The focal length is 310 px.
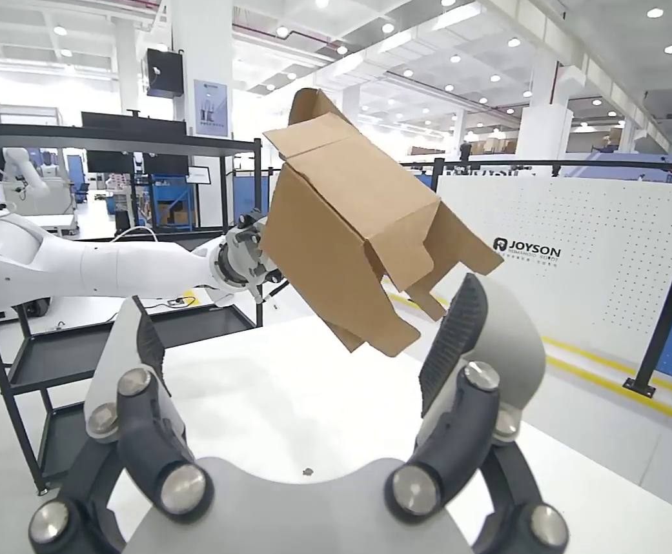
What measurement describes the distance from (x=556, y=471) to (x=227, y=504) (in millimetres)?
537

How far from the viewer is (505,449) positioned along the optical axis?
8.2 centimetres

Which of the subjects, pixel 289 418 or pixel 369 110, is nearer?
pixel 289 418

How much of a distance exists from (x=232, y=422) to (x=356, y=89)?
687.2 cm

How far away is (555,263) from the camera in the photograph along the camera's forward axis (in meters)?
1.764

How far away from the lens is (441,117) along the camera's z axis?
6.545 meters

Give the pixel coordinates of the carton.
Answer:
[348, 227]

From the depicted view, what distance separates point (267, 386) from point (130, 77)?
17.412 feet

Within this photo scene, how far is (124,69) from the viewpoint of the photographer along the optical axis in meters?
3.886

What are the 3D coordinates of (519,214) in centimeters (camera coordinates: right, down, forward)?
(105.5, -35.1, 183.4)

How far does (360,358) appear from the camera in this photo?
2.215 feet

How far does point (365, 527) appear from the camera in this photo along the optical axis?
57mm

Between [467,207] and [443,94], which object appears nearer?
[467,207]

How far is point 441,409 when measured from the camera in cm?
8.0

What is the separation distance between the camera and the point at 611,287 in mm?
1604

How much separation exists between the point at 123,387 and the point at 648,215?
2.031 m

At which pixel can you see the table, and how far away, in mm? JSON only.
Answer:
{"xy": [271, 386], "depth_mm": 568}

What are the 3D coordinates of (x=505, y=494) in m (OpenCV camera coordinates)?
(0.040, 0.052, 0.077)

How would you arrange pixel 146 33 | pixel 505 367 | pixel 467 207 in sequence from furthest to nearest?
pixel 146 33 → pixel 467 207 → pixel 505 367
